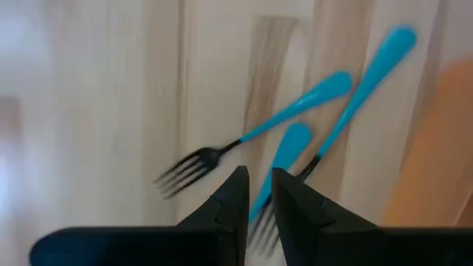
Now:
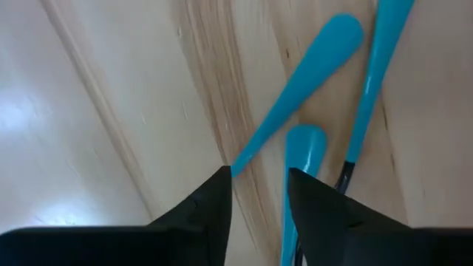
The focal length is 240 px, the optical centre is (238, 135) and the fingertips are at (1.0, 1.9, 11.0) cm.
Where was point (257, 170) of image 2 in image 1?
[262, 140]
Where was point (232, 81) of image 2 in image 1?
[270, 84]
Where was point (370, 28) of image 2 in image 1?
[357, 81]
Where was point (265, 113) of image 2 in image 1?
[281, 109]
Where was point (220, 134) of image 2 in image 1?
[248, 112]
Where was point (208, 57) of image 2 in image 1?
[263, 63]
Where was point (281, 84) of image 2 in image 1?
[297, 96]
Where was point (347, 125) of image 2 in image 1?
[325, 134]
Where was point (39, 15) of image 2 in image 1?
out of view
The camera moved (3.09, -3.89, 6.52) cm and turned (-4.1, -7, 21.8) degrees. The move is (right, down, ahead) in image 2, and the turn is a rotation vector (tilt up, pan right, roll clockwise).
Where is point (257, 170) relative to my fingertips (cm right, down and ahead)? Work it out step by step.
Same point in image 1: (262, 140)
Lens distortion: small
Corrected for the turn = (262, 140) rotated by (4.1, 7, -21.8) degrees = (288, 108)
Shift in y = 108 - 170 = -62 px
Pixels from centre = 108 - 135 = -27 px
Depth = (focal length * move down - pixels from centre * move ahead) / shift = (240 * (-3.89) - (-27) * 6.52) / (-62) = (-933.6 - (-176.04)) / (-62) = -757.56 / (-62) = 12.2 cm
Right of the camera = (x - centre x) * depth / focal length = (257 - 238) * 12.2 / 240 = 1.0 cm
Down from the camera = (y - centre y) * depth / focal length = (170 - 135) * 12.2 / 240 = 1.8 cm
Offset = (right, down, depth) - fingertips = (1.0, 1.8, 12.2) - (1.0, 1.9, 11.0) = (0.0, -0.1, 1.2) cm
Between the fingers? maybe
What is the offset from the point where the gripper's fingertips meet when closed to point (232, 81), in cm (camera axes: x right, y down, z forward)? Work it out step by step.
Same point in image 1: (270, 84)
Lens distortion: small
Corrected for the turn = (270, 84) rotated by (4.1, 7, -21.8) degrees = (275, 51)
Shift in x = 275 - 232 = 43 px
Pixels from centre = 275 - 238 = 37 px
Depth = (focal length * move right - pixels from centre * move ahead) / shift = (240 * 3.09 - 37 * 6.52) / 43 = (741.6 - 241.24) / 43 = 500.36 / 43 = 11.6 cm
Right of the camera = (x - centre x) * depth / focal length = (232 - 238) * 11.6 / 240 = -0.3 cm
Down from the camera = (y - centre y) * depth / focal length = (81 - 135) * 11.6 / 240 = -2.6 cm
Offset = (right, down, depth) - fingertips = (-0.3, -2.6, 11.6) - (1.0, 1.9, 11.0) = (-1.3, -4.5, 0.6) cm
Between the fingers? no
